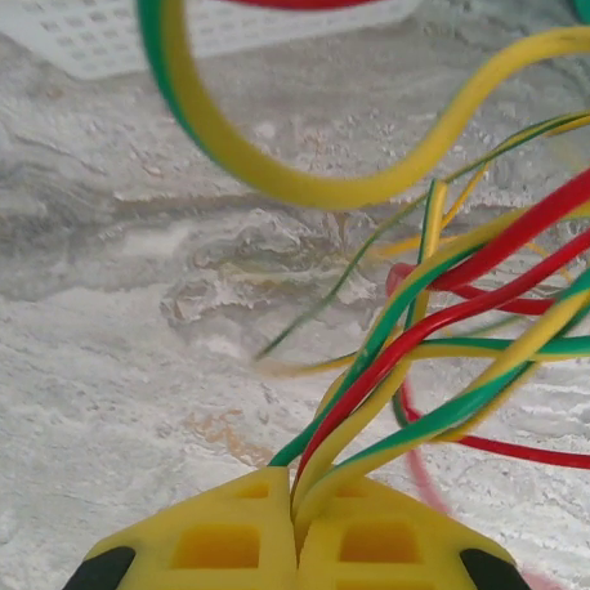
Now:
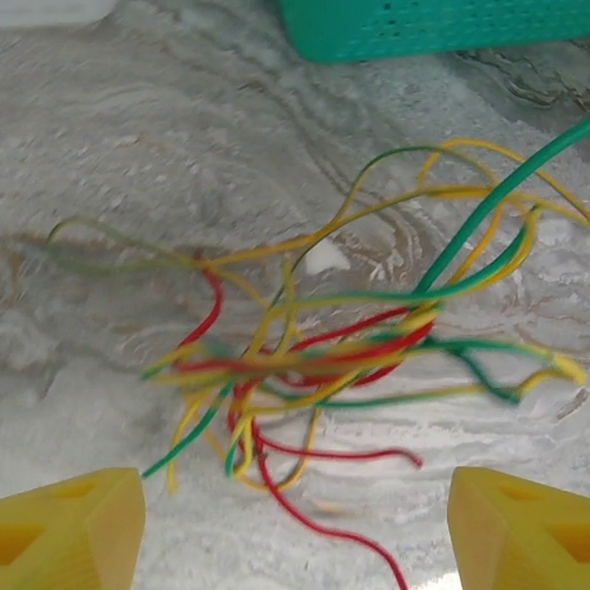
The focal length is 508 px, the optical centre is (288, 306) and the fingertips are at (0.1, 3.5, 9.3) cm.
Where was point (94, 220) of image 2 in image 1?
[403, 184]
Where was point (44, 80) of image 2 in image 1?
[359, 72]
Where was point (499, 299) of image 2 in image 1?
out of view
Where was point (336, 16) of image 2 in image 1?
out of view
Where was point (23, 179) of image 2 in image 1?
[347, 152]
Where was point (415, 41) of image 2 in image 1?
out of view
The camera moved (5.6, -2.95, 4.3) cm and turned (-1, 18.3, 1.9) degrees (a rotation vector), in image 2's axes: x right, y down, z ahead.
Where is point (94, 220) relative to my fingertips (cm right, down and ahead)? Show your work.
Same point in image 1: (403, 184)
Lens distortion: small
Without the rotation = (403, 184) rotated by (1, -18.3, -1.9) degrees = (235, 176)
Shift in x = 235 − 94 = 141 px
Pixels from centre = 235 − 288 = -53 px
Depth = (focal length × move right − pixels from centre × move ahead) ÷ shift = (508 × 5.6 − (-53) × 4.3) ÷ 141 = (2844.8 − (-227.9)) ÷ 141 = 3072.7 ÷ 141 = 21.8 cm
Right of the camera = (x − centre x) × depth ÷ focal length = (94 − 288) × 21.8 ÷ 508 = -8.3 cm
Down from the camera = (y − centre y) × depth ÷ focal length = (220 − 306) × 21.8 ÷ 508 = -3.7 cm
Offset = (right, down, depth) − fingertips = (-8.3, -3.7, 21.8) − (0.1, 3.5, 9.3) = (-8.4, -7.2, 12.5) cm
Would the fingertips close on that exact spot? no
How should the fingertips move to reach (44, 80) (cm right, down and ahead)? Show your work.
Same point in image 1: (359, 72)
Lens distortion: small
Without the rotation = (359, 72) rotated by (1, -18.3, -1.9) degrees = (187, 59)
Shift in x = 187 − 44 = 143 px
Pixels from centre = 187 − 288 = -101 px
Depth = (focal length × move right − pixels from centre × move ahead) ÷ shift = (508 × 5.6 − (-101) × 4.3) ÷ 143 = (2844.8 − (-434.3)) ÷ 143 = 3279.1 ÷ 143 = 22.9 cm
Right of the camera ≈ -11.2 cm
Down from the camera ≈ -10.3 cm
Offset = (right, down, depth) − fingertips = (-11.2, -10.3, 22.9) − (0.1, 3.5, 9.3) = (-11.3, -13.8, 13.6) cm
Would the fingertips close on that exact spot? no
